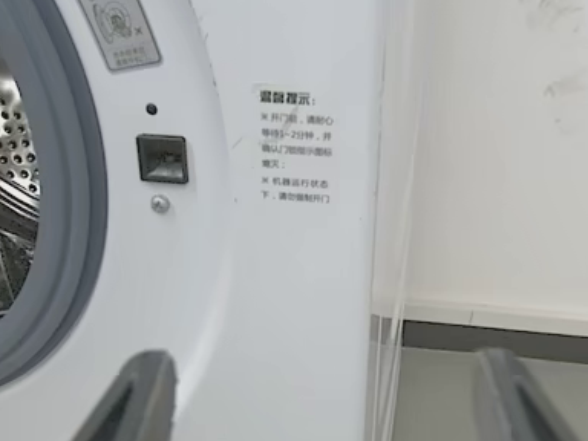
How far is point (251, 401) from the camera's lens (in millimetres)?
380

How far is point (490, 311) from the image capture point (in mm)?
1008

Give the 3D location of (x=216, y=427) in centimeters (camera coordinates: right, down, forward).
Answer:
(-4.1, 11.0, 39.1)

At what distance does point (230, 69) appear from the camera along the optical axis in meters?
0.310

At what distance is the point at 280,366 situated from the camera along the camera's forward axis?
14.44 inches

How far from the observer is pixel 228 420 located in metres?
0.388

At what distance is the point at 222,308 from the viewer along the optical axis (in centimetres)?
35.9

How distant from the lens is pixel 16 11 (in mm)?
336

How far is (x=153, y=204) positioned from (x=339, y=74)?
114mm

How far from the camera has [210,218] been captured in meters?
0.358

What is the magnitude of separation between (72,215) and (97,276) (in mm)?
37

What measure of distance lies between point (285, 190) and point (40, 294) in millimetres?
154

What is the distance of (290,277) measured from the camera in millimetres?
344

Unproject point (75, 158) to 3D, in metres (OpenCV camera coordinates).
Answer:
(-0.101, -0.028, 0.360)

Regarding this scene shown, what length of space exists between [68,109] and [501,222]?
706mm

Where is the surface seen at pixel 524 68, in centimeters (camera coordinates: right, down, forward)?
(26.0, -17.0, 87.6)

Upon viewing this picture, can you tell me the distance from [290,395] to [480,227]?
2.114 ft
